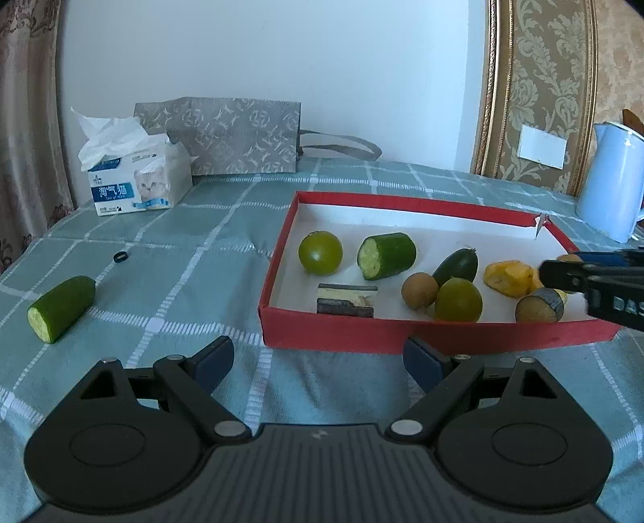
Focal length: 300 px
Operator: Work out which of the red box near (x=287, y=329) and the tissue box near (x=148, y=178) is closer to the camera.
Robot: the red box
Operator: If you measured from the camera, would the green round fruit near (x=320, y=249) or the grey paper bag near (x=226, y=135) be closer?
Robot: the green round fruit
